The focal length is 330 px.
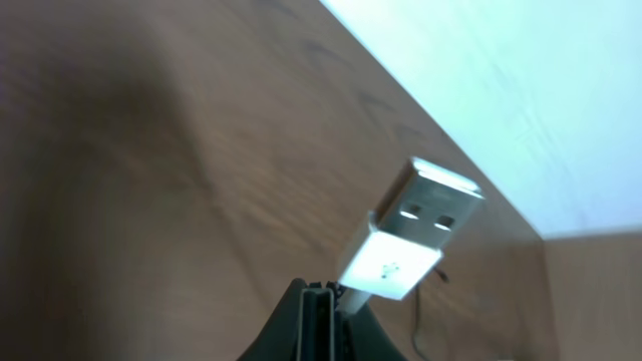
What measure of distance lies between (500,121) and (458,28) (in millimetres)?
227

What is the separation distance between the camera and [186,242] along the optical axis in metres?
0.258

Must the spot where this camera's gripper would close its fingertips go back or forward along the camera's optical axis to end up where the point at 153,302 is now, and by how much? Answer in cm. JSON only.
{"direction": "forward", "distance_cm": 13.8}

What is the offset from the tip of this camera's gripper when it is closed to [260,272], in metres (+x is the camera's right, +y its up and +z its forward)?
(-0.057, -0.050, 0.204)

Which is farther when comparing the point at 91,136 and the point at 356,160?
the point at 356,160

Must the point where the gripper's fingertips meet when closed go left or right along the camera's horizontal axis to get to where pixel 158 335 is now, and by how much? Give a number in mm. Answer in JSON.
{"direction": "left", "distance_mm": 116}

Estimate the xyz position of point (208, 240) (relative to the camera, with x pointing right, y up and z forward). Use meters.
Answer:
(-0.096, -0.049, 0.271)

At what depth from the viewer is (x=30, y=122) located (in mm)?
206

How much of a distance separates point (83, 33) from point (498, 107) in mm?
602

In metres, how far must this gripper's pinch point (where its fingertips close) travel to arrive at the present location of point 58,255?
0.196

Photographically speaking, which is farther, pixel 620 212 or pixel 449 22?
pixel 620 212

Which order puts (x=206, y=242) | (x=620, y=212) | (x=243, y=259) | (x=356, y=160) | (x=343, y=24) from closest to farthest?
(x=206, y=242) → (x=243, y=259) → (x=356, y=160) → (x=343, y=24) → (x=620, y=212)

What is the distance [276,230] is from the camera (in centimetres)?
32.3

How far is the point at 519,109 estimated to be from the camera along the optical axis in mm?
580

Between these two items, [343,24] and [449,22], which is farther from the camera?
[343,24]

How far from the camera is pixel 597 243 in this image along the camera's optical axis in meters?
0.933

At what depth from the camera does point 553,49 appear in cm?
47.2

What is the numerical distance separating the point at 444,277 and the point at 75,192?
515 millimetres

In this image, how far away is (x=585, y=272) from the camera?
92.4cm

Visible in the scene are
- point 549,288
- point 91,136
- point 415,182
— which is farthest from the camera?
point 549,288

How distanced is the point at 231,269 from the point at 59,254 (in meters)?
0.120

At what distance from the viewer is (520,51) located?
483 millimetres

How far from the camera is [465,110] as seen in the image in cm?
60.4

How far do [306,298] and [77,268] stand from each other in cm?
20.3

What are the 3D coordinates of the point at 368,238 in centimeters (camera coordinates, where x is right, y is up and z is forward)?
(1.0, -1.2, 7.0)

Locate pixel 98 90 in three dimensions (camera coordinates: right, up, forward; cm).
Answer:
(-16.6, 6.7, 23.8)

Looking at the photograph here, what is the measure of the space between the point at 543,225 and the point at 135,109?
41.81 inches
